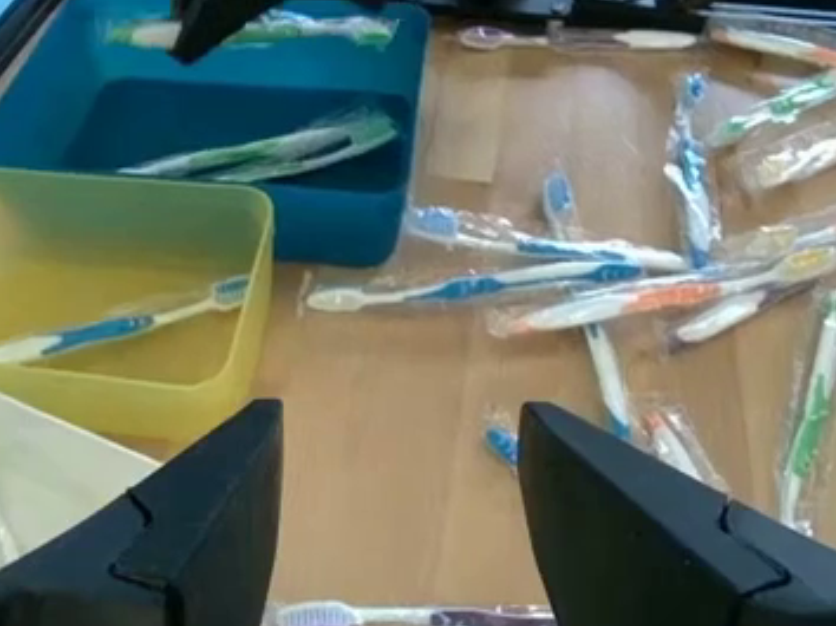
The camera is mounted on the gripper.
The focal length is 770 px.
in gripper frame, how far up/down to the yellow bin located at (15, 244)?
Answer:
Move the gripper 2.7 in down.
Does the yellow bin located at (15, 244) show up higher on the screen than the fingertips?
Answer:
Yes.
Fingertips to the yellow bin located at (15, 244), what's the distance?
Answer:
About 15.9 in straight-line.
